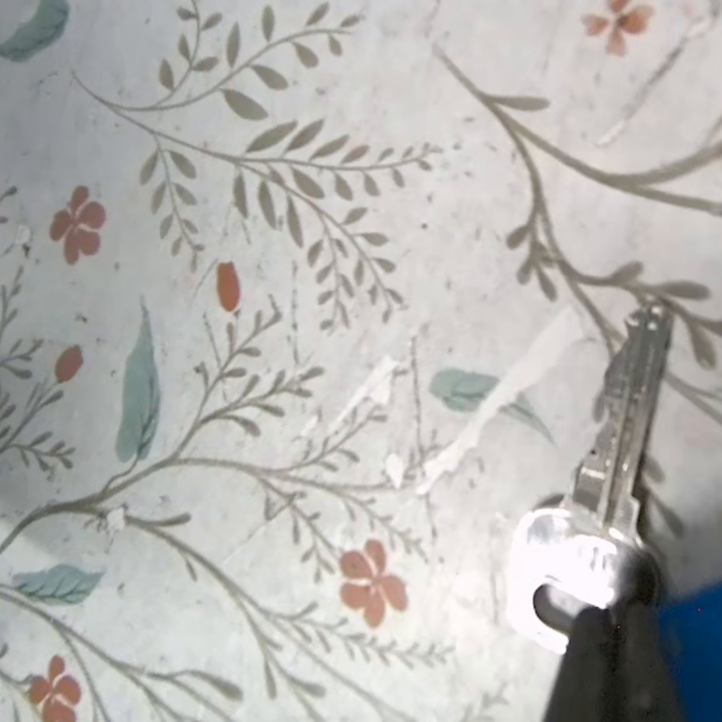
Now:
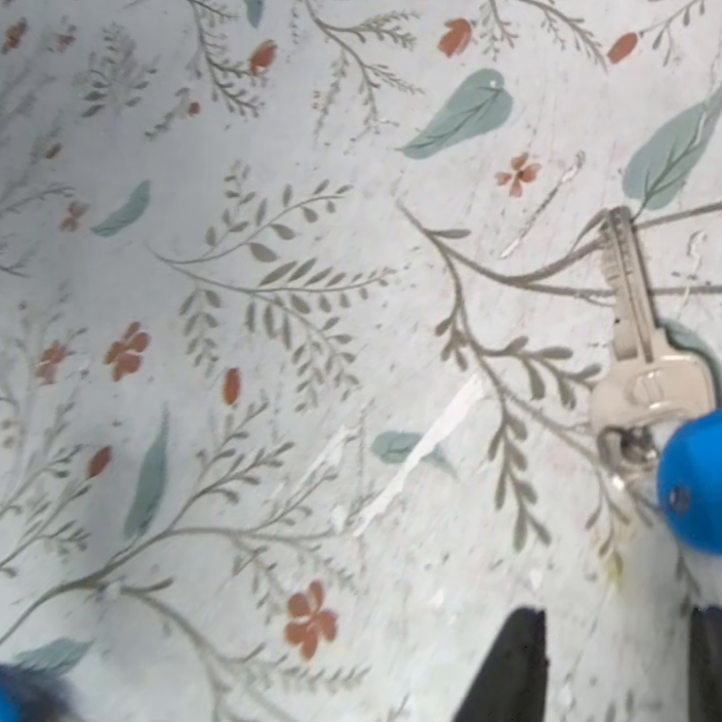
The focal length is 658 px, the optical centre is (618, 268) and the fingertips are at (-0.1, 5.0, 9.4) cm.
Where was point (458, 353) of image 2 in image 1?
[541, 275]
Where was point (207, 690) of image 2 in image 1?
[253, 644]
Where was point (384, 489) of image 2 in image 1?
[453, 441]
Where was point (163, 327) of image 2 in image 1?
[121, 197]
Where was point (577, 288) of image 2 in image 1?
[714, 201]
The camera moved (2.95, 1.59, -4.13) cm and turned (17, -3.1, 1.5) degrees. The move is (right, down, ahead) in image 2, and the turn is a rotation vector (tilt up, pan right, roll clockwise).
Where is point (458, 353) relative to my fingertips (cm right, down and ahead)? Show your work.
Same point in image 1: (541, 275)
Lens distortion: small
Corrected for the turn = (541, 275) rotated by (-17, 3.1, -1.5) degrees = (577, 478)
Parallax in y = 478 - 353 = 125 px
Pixels from centre = 478 - 268 = 210 px
Depth = (focal length * move down - pixels from centre * move ahead) / parallax = (658 * 1.59 - 210 * (-4.13)) / 125 = (1046.22 - (-867.3)) / 125 = 1913.52 / 125 = 15.3 cm
Right of the camera = (x - centre x) * depth / focal length = (458 - 618) * 15.3 / 658 = -3.7 cm
Down from the camera = (y - centre y) * depth / focal length = (353 - 268) * 15.3 / 658 = 2.0 cm
Offset = (right, down, depth) - fingertips = (-3.7, 2.0, 15.3) - (-0.1, 5.0, 9.4) = (-3.6, -3.0, 5.9) cm
Is that point where the fingertips would close? no
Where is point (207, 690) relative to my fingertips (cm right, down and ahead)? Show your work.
Same point in image 1: (253, 644)
Lens distortion: small
Corrected for the turn = (253, 644) rotated by (-17, 3.1, -1.5) degrees = (225, 960)
Parallax in y = 960 - 690 = 270 px
Pixels from centre = 960 - 268 = 692 px
Depth = (focal length * move down - pixels from centre * move ahead) / parallax = (658 * 1.59 - 692 * (-4.13)) / 270 = (1046.22 - (-2857.96)) / 270 = 3904.18 / 270 = 14.5 cm
Right of the camera ≈ -9.1 cm
Down from the camera ≈ 8.7 cm
Offset = (right, down, depth) - fingertips = (-9.1, 8.7, 14.5) - (-0.1, 5.0, 9.4) = (-9.0, 3.7, 5.1) cm
Is that point where the fingertips would close? no
